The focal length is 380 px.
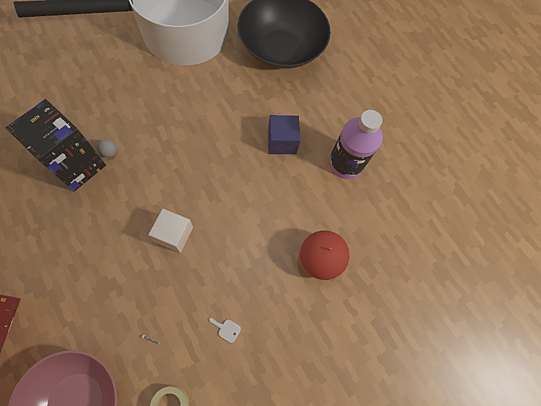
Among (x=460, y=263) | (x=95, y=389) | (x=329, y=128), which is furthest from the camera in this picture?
(x=329, y=128)

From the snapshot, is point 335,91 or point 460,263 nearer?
point 460,263

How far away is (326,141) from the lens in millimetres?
674

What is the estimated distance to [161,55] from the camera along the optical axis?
69.4 centimetres

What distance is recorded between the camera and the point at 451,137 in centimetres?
69.5

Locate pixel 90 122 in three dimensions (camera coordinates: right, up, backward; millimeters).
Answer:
(-309, 139, -655)

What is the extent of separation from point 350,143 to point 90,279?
43.6 cm

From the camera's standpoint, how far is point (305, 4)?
0.725m

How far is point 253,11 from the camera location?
0.720m

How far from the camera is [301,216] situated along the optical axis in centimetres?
62.3

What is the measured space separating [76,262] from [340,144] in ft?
1.438

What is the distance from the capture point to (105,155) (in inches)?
24.25

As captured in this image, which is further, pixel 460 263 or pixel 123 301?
pixel 460 263

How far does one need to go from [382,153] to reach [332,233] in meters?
0.205

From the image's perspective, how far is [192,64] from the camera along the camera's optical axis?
708 mm

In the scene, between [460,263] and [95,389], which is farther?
[460,263]

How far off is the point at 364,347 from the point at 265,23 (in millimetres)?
609

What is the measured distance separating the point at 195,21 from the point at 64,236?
0.464 meters

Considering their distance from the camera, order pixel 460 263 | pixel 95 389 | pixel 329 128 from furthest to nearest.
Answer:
pixel 329 128
pixel 460 263
pixel 95 389

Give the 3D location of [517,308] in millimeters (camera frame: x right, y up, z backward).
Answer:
(388, -166, -597)

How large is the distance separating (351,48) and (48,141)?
0.563 meters

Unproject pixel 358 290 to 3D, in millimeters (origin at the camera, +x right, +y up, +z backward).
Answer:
(137, -136, -589)

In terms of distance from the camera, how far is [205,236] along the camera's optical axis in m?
0.601
